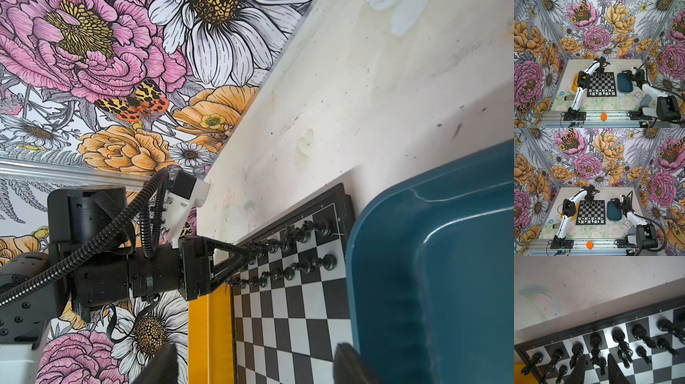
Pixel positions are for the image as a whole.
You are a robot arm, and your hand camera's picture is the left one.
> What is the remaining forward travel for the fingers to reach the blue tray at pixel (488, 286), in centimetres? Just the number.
6.1
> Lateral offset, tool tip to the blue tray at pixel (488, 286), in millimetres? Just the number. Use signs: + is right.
150
